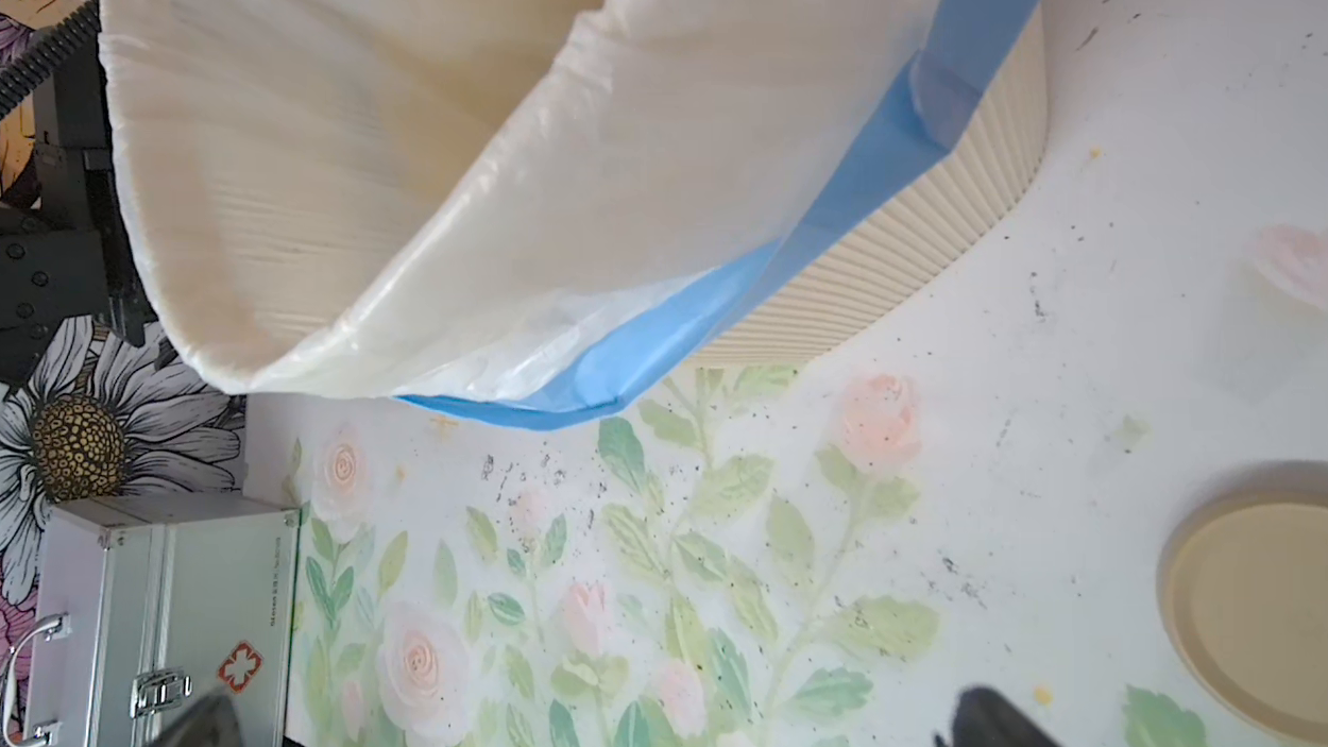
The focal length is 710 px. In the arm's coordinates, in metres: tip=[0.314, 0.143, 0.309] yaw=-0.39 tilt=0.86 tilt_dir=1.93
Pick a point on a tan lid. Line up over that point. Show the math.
Tan lid: pixel (1317, 623)
Going straight down, the gripper lands at: (1000, 505)
Gap right in the image ≈ 0.101 m
Gap up in the image ≈ -0.030 m
Image right, in the arm's axes = (cos(yaw), sin(yaw)) = (cos(-0.39), sin(-0.39)) = (0.925, -0.380)
Image up, in the arm's axes = (-sin(yaw), cos(yaw)) = (0.380, 0.925)
Move = gap right * image right + gap up * image up = 0.101 * (0.925, -0.380) + (-0.030) * (0.380, 0.925) = (0.082, -0.066) m
Goal = tip + move = (0.314, 0.143) + (0.082, -0.066) = (0.396, 0.077) m
Distance to move = sqrt(0.082^2 + (-0.066)^2) = 0.105 m
Lined up before moving (within 0.02 m)? 0.105 >= 0.02, so no
